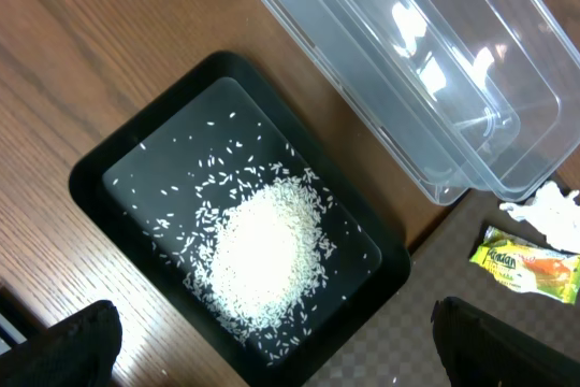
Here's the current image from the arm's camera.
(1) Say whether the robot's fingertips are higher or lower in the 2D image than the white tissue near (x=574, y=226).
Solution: Lower.
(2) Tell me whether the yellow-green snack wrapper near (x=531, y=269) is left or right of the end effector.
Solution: Right.
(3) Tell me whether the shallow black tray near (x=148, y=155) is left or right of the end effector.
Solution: Left.
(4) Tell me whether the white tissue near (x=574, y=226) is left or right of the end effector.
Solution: Right.
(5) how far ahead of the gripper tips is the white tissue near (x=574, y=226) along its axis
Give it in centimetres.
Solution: About 25.7 cm.
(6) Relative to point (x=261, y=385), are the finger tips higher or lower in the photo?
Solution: Higher.
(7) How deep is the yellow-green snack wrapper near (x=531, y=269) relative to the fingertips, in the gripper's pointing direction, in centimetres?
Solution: About 23.2 cm.
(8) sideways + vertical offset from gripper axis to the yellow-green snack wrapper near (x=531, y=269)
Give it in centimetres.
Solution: Right by 28.0 cm; down by 16.6 cm.
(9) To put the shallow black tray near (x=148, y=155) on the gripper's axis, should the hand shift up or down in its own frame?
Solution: Down.
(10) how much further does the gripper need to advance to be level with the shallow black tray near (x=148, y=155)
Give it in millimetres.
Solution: About 238 mm.
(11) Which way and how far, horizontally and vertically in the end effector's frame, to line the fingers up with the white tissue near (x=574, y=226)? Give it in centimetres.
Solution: Right by 33.2 cm; down by 12.7 cm.
